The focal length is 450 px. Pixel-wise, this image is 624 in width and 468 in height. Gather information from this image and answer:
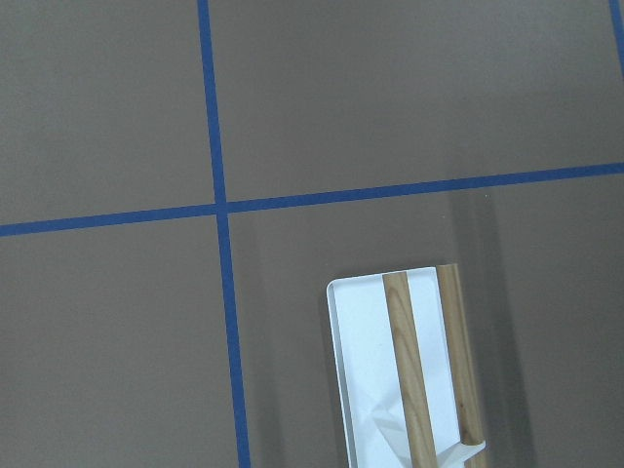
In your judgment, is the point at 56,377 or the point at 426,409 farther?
the point at 56,377

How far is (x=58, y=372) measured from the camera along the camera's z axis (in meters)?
0.389

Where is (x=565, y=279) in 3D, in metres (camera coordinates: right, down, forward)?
(0.231, 0.039, 0.414)

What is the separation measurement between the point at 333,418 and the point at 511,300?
0.191 m

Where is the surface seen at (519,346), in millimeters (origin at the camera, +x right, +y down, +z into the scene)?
(185, 99, 406)

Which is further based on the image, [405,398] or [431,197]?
[431,197]

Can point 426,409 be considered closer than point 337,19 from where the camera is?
Yes

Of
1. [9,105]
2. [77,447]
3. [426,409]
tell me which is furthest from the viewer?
[9,105]

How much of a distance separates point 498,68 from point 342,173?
182 millimetres

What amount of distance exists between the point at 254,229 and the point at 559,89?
12.55 inches

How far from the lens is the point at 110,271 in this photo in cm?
39.9

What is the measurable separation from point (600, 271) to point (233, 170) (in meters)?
0.349

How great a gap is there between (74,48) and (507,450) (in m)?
0.534

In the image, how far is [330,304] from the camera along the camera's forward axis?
401 millimetres

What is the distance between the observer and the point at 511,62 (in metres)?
0.434

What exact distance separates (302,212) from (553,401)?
11.01 inches

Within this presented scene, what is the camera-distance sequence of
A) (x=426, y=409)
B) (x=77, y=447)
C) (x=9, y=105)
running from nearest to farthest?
(x=426, y=409), (x=77, y=447), (x=9, y=105)

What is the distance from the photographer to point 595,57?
438 mm

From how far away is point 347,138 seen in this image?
0.420 metres

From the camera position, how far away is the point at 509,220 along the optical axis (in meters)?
0.418

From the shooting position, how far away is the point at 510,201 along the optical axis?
420 mm

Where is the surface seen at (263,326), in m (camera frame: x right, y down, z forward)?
(-0.043, 0.079, 0.399)

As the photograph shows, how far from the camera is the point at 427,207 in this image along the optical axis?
16.39 inches
